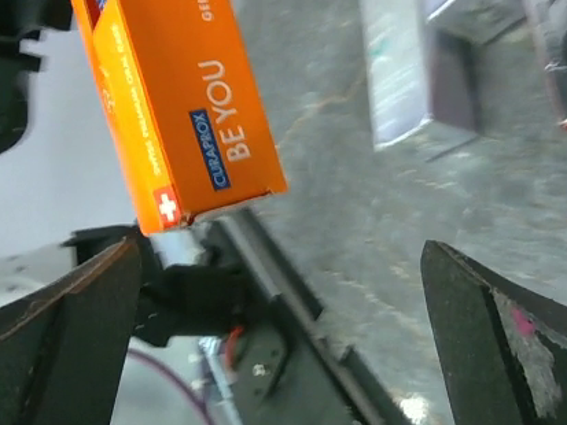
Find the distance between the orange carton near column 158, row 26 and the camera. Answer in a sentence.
The depth at the orange carton is 0.141 m.
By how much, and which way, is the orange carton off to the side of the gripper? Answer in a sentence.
Laterally, the orange carton lies away from the gripper tips by 0.032 m left.
